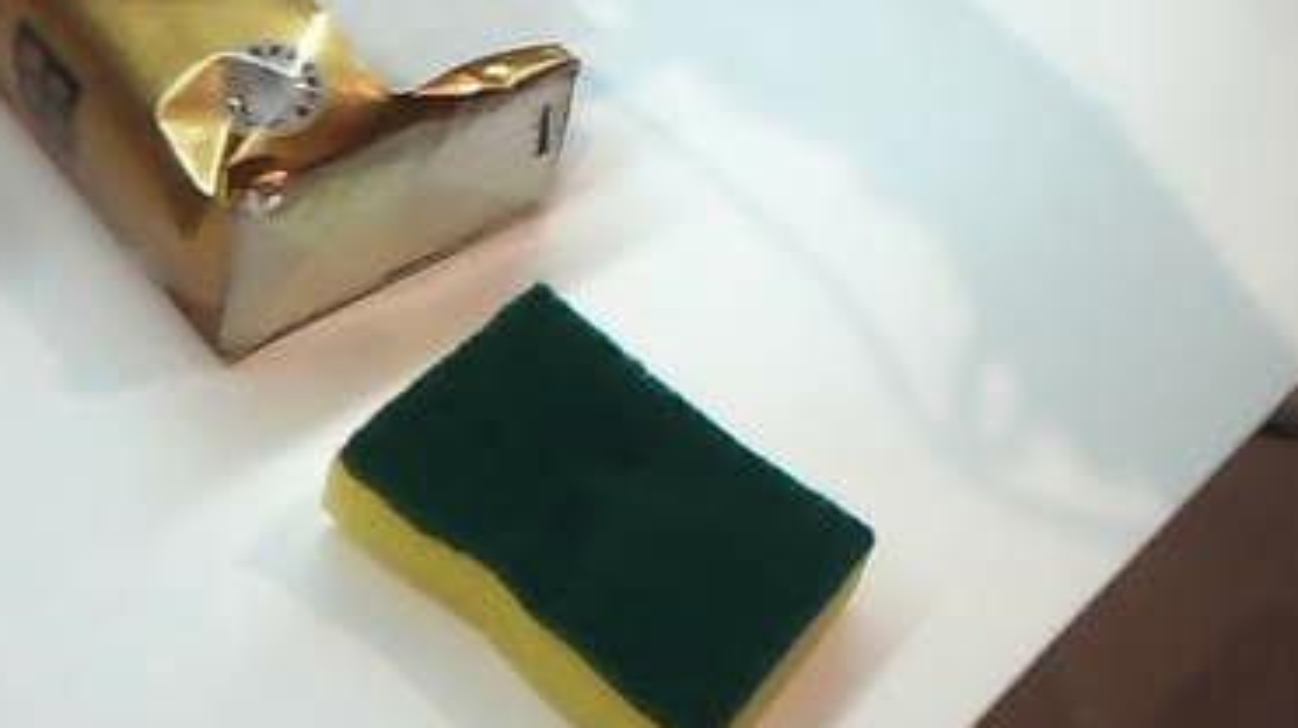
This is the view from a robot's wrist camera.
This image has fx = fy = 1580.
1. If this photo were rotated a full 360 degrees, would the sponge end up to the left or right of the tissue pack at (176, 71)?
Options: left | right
right
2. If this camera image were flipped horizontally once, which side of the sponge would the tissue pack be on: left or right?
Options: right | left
right
